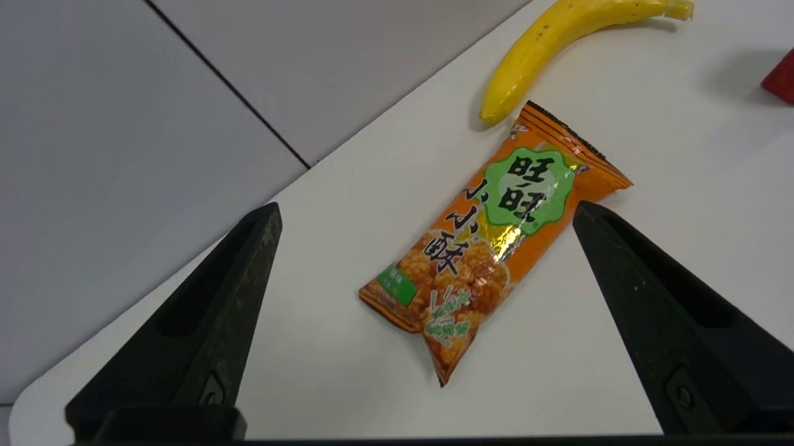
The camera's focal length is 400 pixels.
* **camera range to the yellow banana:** 356 millimeters
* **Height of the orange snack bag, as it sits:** 54 millimeters
